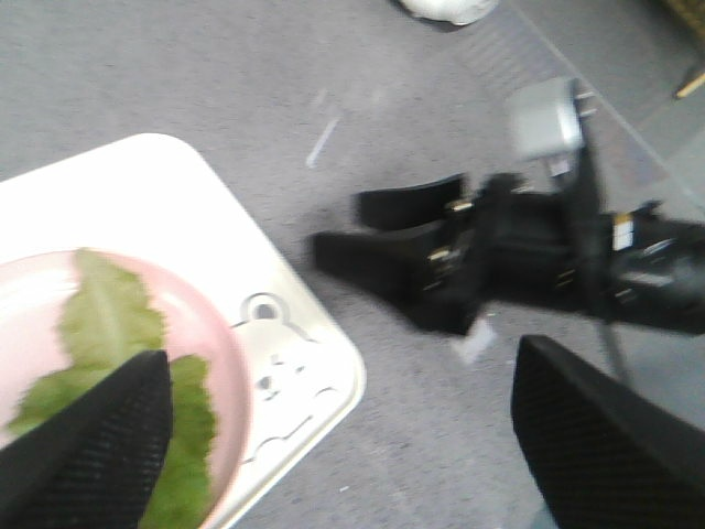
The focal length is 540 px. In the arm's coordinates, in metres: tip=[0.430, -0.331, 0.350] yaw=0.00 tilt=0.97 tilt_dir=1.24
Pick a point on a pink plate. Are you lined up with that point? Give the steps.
Pink plate: pixel (38, 283)
Going straight down, the gripper lands at: (139, 492)
Gap right in the picture ≈ -0.083 m
Gap up in the picture ≈ 0.120 m
Picture right, in the arm's axes = (cos(yaw), sin(yaw)) = (cos(0.00), sin(0.00)) = (1.000, 0.000)
Picture up, in the arm's axes = (-sin(yaw), cos(yaw)) = (0.000, 1.000)
Move = gap right × picture right + gap up × picture up = -0.083 × (1.000, 0.000) + 0.120 × (0.000, 1.000) = (-0.083, 0.120) m
Goal = tip + move = (0.430, -0.331) + (-0.083, 0.120) = (0.347, -0.211) m
Distance to move = √((-0.083)² + 0.120²) = 0.146 m
Lined up (within 0.02 m)? 0.146 ≥ 0.02, so no
